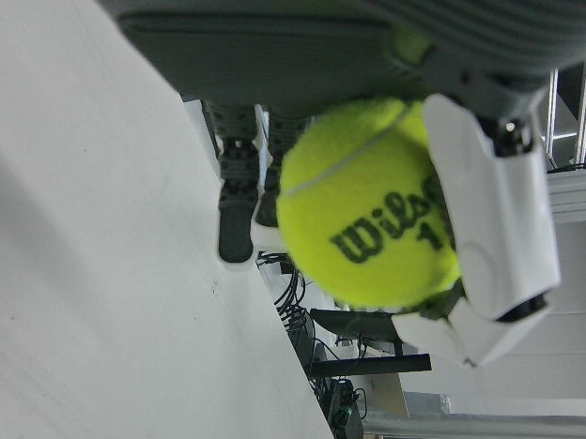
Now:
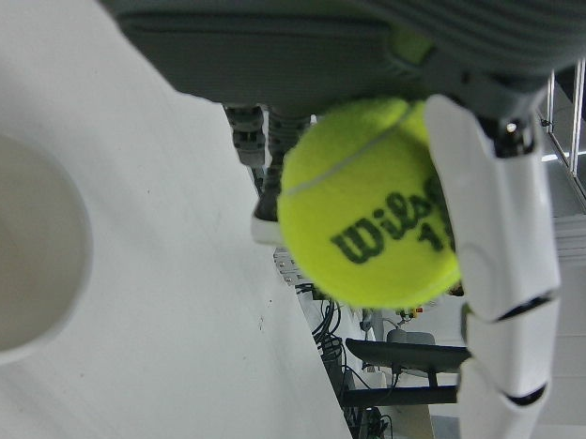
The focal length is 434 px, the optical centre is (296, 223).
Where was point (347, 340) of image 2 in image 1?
[312, 311]
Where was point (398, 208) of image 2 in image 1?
moved
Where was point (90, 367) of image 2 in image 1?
[21, 311]
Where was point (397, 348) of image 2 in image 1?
[363, 317]
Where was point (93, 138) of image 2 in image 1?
[22, 94]
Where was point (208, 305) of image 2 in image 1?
[154, 264]
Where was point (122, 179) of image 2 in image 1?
[55, 136]
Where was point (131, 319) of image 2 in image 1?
[66, 270]
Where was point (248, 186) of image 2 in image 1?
[200, 152]
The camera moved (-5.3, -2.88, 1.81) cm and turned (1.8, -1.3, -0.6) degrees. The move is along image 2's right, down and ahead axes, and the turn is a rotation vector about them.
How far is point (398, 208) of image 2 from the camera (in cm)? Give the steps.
Same point in image 1: it moved, so can't triangulate
Estimated depth ≈ 9.9 cm
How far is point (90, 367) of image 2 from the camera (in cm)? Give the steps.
Same point in image 1: (21, 311)
Lens distortion: small
Without the rotation = (21, 311) rotated by (-1.8, 1.3, 0.6) degrees = (32, 321)
Disparity in x = 32 − 90 = -58 px
Pixels from centre = 32 − 296 = -264 px
Depth = (focal length × move right − pixels from centre × move ahead) / disparity = (434 × (-5.3) − (-264) × 1.81) / (-58) = (-2300.2 − (-477.84)) / (-58) = -1822.36 / (-58) = 31.4 cm
